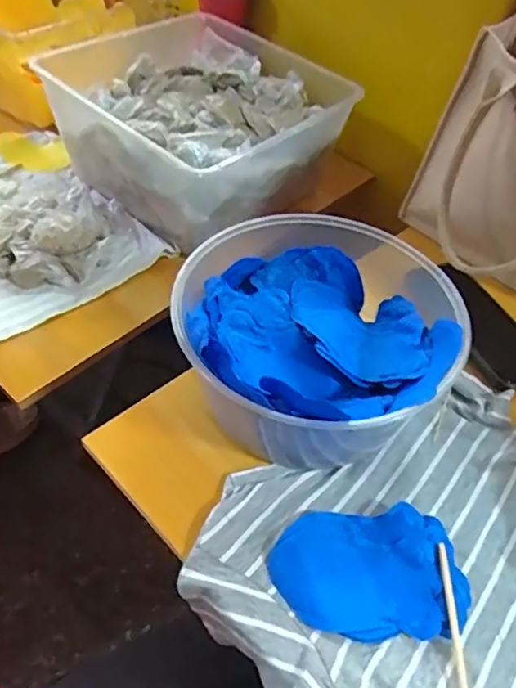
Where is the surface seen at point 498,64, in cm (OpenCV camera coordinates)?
(21.7, -25.2, 51.7)

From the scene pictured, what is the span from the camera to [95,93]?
2.352ft

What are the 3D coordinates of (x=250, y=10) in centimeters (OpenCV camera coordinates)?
(-1.1, -48.6, 83.3)

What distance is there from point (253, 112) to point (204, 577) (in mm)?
593

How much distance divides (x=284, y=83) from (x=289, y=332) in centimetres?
42.8

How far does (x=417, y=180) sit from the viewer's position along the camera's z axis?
0.658 meters

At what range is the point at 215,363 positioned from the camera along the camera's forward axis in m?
0.388

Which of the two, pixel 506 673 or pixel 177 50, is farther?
pixel 177 50

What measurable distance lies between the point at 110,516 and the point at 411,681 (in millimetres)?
679

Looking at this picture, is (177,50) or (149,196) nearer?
(149,196)

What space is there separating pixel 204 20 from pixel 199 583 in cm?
75.4

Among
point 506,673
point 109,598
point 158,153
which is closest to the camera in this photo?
point 506,673

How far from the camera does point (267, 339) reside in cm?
48.4

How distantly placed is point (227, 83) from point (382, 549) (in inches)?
25.22

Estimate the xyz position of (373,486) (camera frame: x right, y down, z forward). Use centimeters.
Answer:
(9.2, 11.4, 45.0)

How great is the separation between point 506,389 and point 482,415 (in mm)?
36

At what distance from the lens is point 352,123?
1189mm

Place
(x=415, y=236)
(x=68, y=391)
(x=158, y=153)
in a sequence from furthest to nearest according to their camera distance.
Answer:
1. (x=68, y=391)
2. (x=415, y=236)
3. (x=158, y=153)

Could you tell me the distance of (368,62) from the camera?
1.087m

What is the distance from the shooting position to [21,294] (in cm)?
61.2

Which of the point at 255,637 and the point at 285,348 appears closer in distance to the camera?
the point at 255,637

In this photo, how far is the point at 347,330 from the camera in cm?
50.5

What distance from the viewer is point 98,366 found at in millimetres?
1027
